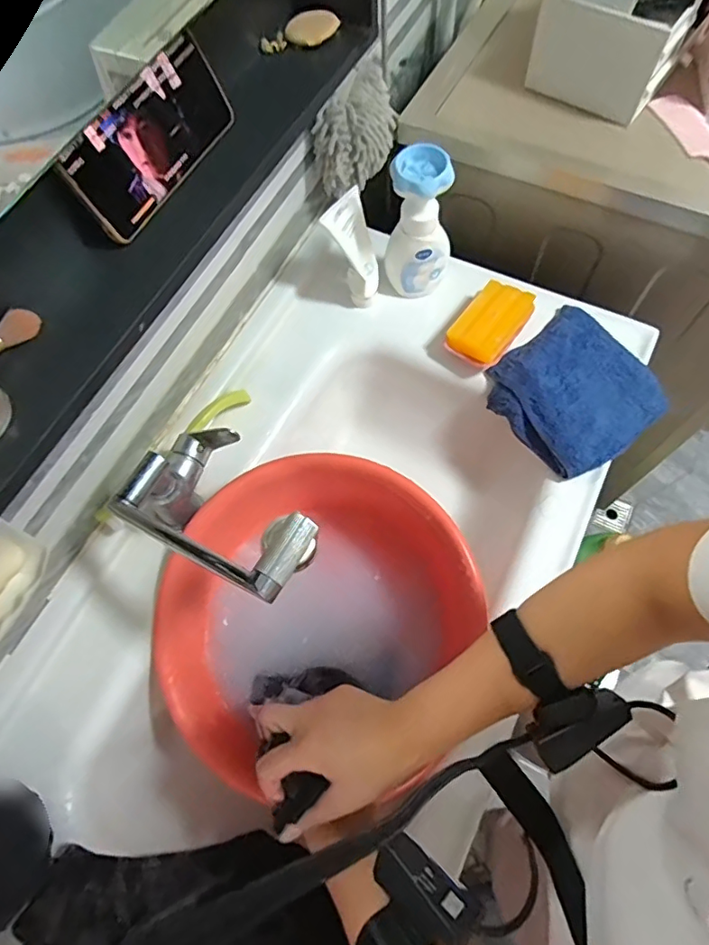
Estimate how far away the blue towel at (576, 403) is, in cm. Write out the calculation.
Edge pixels: (524, 343), (626, 450)
Real size across the view ≈ 19.0 cm
Size in pixels = √((626 − 524)² + (450 − 343)²) = 148 px
Focal length ≈ 530 px
Distance from the camera = focal length × real size ÷ size in pixels = 530 × 19.0 ÷ 148 = 68.0 cm
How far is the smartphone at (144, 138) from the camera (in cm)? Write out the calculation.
Edge pixels: (214, 76), (86, 207)
Real size across the view ≈ 14.7 cm
Size in pixels = √((214 − 86)² + (207 − 76)²) = 183 px
Distance from the camera = focal length × real size ÷ size in pixels = 530 × 14.7 ÷ 183 = 42.6 cm
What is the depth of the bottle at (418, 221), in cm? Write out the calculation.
Edge pixels: (424, 143), (414, 298)
Real size across the view ≈ 20.1 cm
Size in pixels = √((424 − 414)² + (298 − 143)²) = 155 px
Distance from the camera = focal length × real size ÷ size in pixels = 530 × 20.1 ÷ 155 = 68.7 cm
